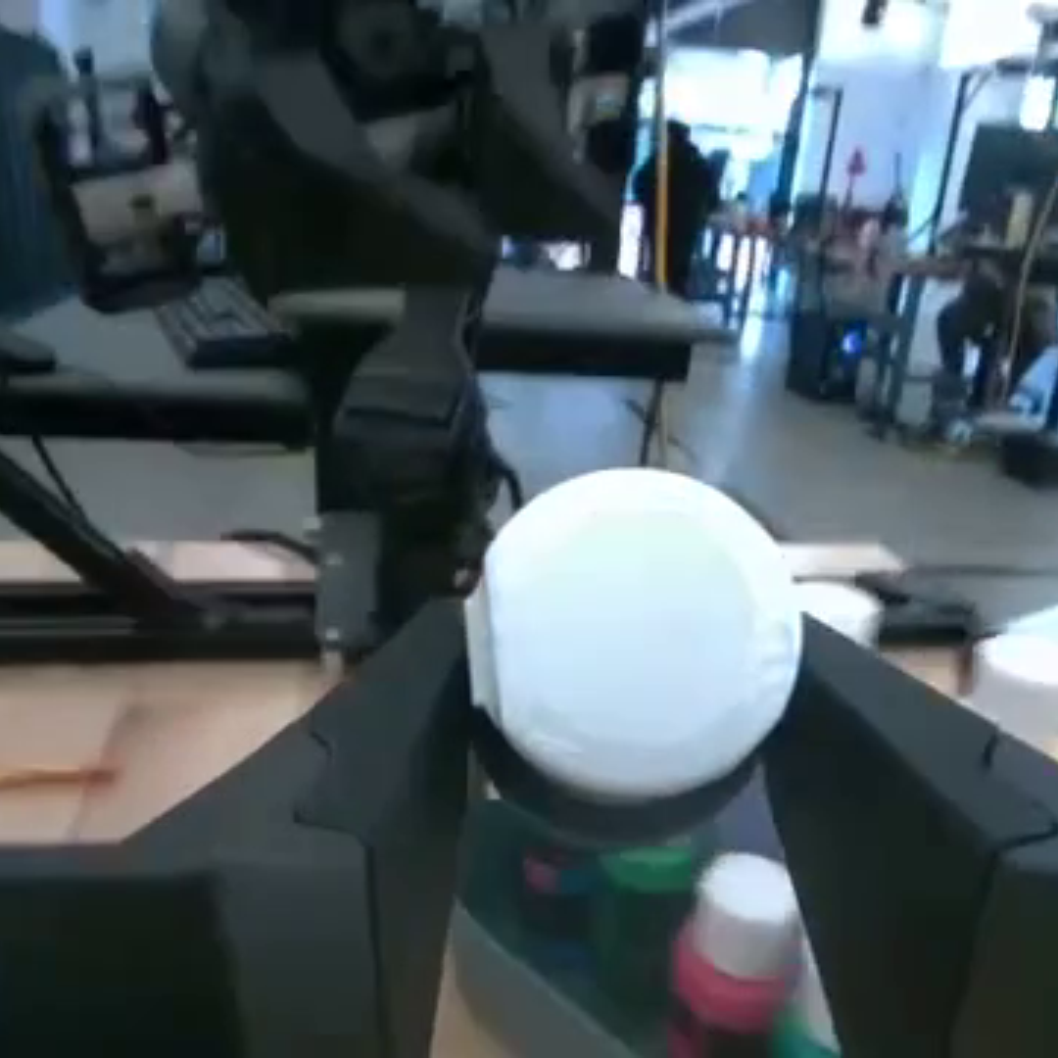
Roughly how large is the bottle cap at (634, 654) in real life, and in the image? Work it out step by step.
Physical size ≈ 3.1 cm
Edge pixels: (634, 468), (634, 800)
Apparent size = 800 - 468 = 332 px
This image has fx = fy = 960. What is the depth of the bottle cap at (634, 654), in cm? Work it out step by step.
Depth = focal length * physical size / apparent size = 960 * 3.1 / 332 = 9.0 cm
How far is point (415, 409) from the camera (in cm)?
51.9
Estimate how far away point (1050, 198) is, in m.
4.073
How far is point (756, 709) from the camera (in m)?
0.085
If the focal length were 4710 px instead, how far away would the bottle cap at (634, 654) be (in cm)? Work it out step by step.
Depth = focal length * physical size / apparent size = 4710 * 3.1 / 332 = 44.0 cm
